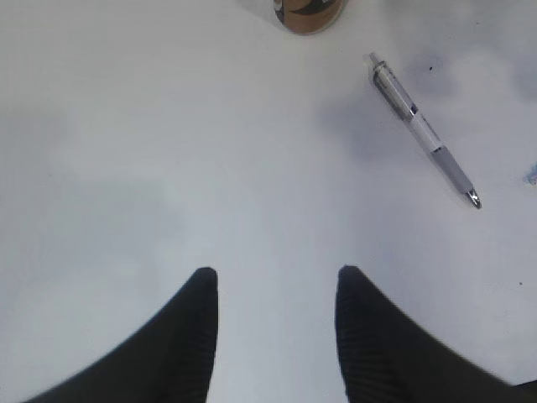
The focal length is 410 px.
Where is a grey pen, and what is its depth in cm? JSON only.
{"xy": [424, 129], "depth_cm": 32.6}
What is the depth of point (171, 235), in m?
0.339
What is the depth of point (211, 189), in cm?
34.1
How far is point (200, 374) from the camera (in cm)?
9.6
